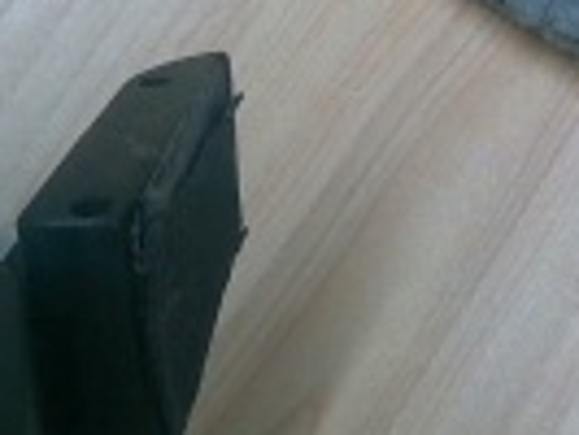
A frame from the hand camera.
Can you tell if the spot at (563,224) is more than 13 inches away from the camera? no
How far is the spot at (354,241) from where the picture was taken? approximately 18.4 centimeters
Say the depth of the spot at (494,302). approximately 18.3 centimeters
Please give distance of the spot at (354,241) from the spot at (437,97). approximately 3.4 centimeters
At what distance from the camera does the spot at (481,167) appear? approximately 18.6 centimeters
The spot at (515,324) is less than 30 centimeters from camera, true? yes
